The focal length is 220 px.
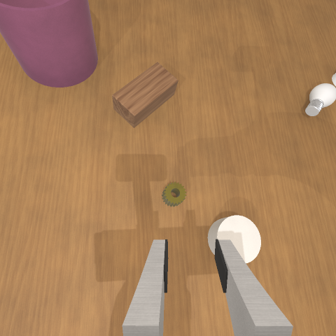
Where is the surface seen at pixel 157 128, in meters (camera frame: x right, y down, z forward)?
(-0.013, -0.048, 0.273)

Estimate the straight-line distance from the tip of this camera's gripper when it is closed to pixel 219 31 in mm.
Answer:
338

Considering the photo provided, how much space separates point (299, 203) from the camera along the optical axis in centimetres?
27.1

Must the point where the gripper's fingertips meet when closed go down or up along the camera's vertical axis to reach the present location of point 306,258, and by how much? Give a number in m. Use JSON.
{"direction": "down", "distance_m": 0.054}

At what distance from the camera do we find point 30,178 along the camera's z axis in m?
0.23

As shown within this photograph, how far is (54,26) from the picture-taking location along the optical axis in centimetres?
19.9

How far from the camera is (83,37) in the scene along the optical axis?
23.1 cm

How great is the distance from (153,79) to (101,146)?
0.10 m

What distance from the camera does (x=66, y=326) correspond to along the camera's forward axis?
0.646ft

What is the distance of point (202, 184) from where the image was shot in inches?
10.21

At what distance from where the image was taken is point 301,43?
36.3 cm

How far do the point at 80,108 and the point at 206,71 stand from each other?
177 mm

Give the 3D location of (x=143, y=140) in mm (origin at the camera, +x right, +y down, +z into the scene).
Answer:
(-30, -33, 265)

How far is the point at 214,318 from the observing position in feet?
0.71

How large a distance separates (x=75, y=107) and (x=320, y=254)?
1.082 feet

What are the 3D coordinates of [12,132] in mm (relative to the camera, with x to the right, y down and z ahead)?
(-169, -39, 243)

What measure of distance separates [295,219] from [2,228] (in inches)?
12.30

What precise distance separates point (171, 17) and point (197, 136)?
0.648 feet

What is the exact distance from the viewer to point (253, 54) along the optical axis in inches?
13.29

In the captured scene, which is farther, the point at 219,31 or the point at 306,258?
the point at 219,31

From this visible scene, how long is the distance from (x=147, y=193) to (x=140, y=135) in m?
0.07
